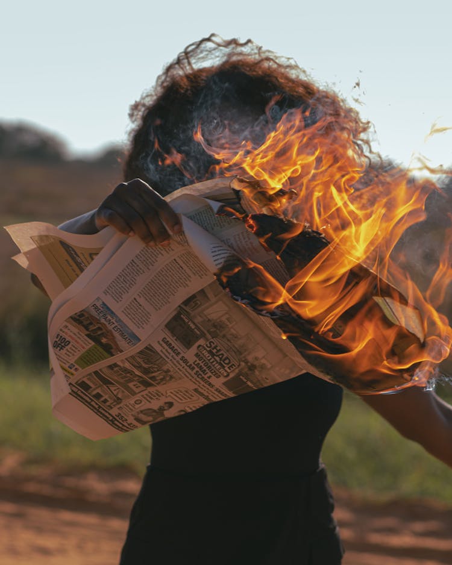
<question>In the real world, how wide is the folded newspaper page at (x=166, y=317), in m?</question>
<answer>around 0.287 m</answer>
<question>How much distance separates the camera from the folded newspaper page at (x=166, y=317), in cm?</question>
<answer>around 135.6 cm</answer>
